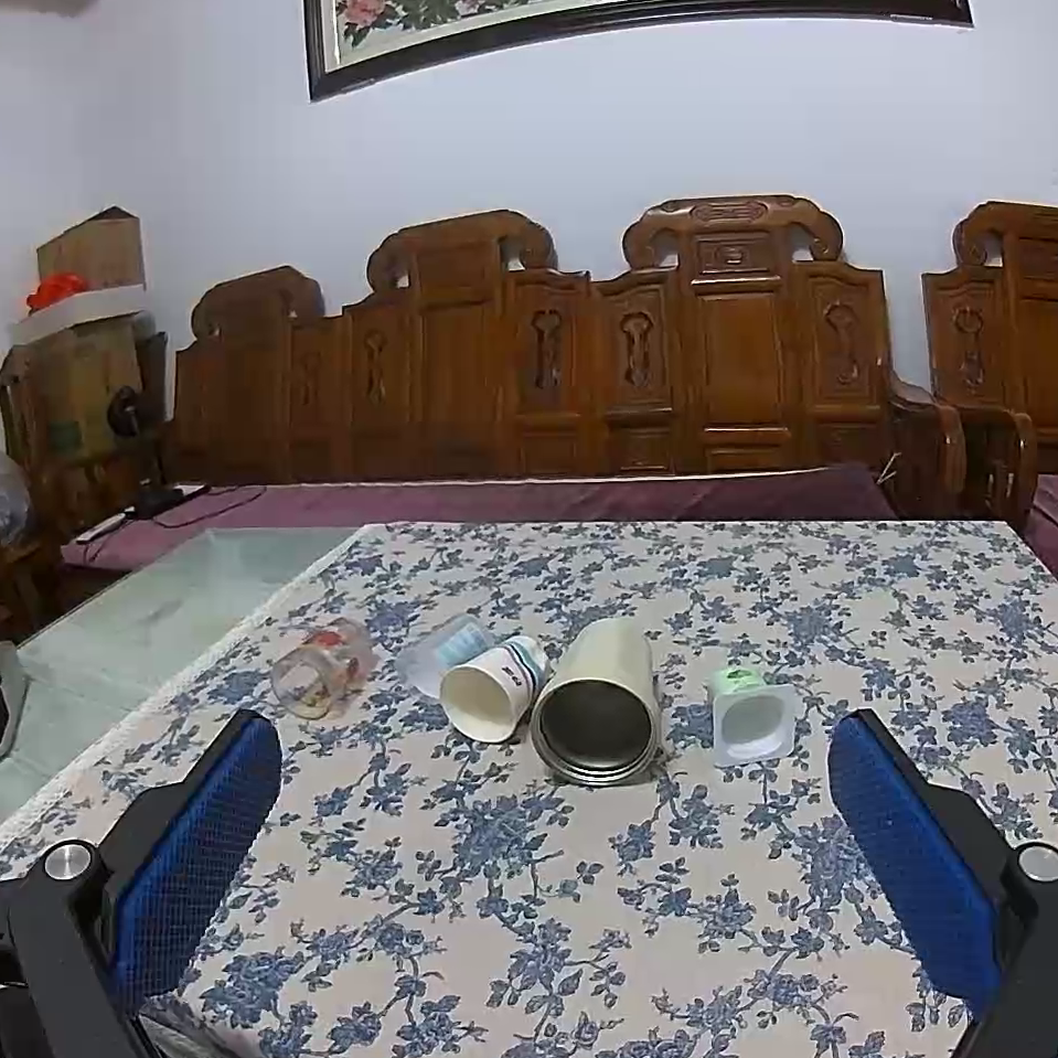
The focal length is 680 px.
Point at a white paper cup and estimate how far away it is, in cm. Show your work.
Position in the image: (488, 694)
Edges: (480, 654), (516, 725)
Size in pixels = √((516 − 480)² + (725 − 654)²) = 80 px
Physical size ≈ 6.3 cm
Depth = focal length × physical size / size in pixels = 680 × 6.3 / 80 = 53.5 cm
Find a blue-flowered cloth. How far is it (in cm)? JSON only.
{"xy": [665, 993], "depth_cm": 30.3}
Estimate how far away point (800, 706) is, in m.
0.53
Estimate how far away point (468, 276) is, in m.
1.66
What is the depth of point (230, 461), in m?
1.96
